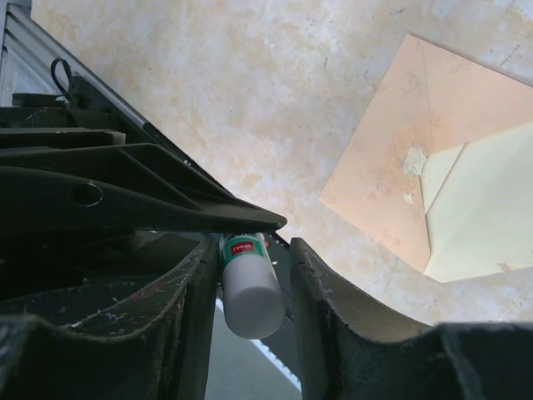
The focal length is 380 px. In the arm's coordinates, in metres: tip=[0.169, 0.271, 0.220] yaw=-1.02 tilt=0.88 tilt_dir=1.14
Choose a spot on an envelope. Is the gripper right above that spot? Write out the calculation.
Envelope: pixel (448, 183)
Spot straight below the gripper: (253, 243)
Gap right in the image ~ 0.042 m
Gap up in the image ~ 0.002 m
Image right, in the arm's axes = (cos(yaw), sin(yaw)) = (cos(-1.02), sin(-1.02)) = (0.523, -0.852)
Image up, in the arm's axes = (-sin(yaw), cos(yaw)) = (0.852, 0.523)
Move = gap right * image right + gap up * image up = 0.042 * (0.523, -0.852) + 0.002 * (0.852, 0.523) = (0.024, -0.035) m
Target = tip + move = (0.169, 0.271) + (0.024, -0.035) = (0.193, 0.236) m
Length of the move = sqrt(0.024**2 + (-0.035)**2) = 0.042 m
Lined up (within 0.02 m)? 0.042 >= 0.02, so no
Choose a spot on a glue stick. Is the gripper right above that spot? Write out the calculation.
Glue stick: pixel (251, 290)
Spot straight below the gripper: (253, 243)
Gap right in the image ~ 0.018 m
Gap up in the image ~ -0.004 m
Image right, in the arm's axes = (cos(yaw), sin(yaw)) = (cos(-1.02), sin(-1.02)) = (0.523, -0.852)
Image up, in the arm's axes = (-sin(yaw), cos(yaw)) = (0.852, 0.523)
Move = gap right * image right + gap up * image up = 0.018 * (0.523, -0.852) + (-0.004) * (0.852, 0.523) = (0.006, -0.017) m
Target = tip + move = (0.169, 0.271) + (0.006, -0.017) = (0.175, 0.254) m
Length of the move = sqrt(0.006**2 + (-0.017)**2) = 0.018 m
Lined up (within 0.02 m)? 0.018 < 0.02, so yes
